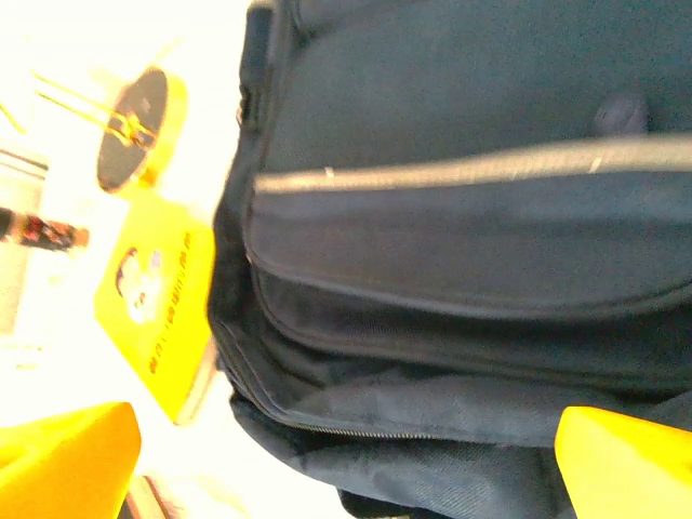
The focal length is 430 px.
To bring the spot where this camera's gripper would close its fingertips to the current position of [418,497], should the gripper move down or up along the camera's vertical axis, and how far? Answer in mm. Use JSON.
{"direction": "down", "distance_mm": 49}

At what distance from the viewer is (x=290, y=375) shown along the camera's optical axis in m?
0.196

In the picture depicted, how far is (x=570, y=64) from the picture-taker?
0.153m

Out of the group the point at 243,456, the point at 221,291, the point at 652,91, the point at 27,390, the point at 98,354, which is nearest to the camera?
the point at 652,91

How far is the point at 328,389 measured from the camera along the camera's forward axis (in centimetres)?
17.2

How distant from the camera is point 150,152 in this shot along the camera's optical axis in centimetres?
43.5

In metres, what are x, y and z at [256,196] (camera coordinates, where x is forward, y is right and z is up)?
(0.251, -0.052, 0.039)

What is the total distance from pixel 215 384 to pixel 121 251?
19.8cm

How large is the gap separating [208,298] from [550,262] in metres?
0.176

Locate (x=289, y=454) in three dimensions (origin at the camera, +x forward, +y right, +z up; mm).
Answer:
(183, -24, -83)

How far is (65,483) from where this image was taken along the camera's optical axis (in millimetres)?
71

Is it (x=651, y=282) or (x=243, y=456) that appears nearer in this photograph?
(x=651, y=282)

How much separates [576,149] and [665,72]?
0.112ft

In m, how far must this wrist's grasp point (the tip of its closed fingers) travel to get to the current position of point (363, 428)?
0.067

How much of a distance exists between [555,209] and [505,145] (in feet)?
0.121

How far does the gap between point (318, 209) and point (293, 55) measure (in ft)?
0.412

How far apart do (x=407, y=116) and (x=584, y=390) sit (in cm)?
13.5

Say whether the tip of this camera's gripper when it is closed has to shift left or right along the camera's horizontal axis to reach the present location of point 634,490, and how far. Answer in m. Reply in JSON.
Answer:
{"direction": "right", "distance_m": 0.047}

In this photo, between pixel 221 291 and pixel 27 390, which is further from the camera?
pixel 27 390

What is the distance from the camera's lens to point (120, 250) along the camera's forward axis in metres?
0.428

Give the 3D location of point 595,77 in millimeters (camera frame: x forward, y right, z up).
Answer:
(146, 87, 65)

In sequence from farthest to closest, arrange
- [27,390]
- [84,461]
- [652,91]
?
[27,390] > [652,91] > [84,461]

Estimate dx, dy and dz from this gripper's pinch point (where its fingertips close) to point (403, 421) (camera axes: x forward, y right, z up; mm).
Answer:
(54, 20, -19)

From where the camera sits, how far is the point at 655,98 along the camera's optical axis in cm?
13.2

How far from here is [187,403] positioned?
0.316 metres

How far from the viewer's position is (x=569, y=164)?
0.453 ft
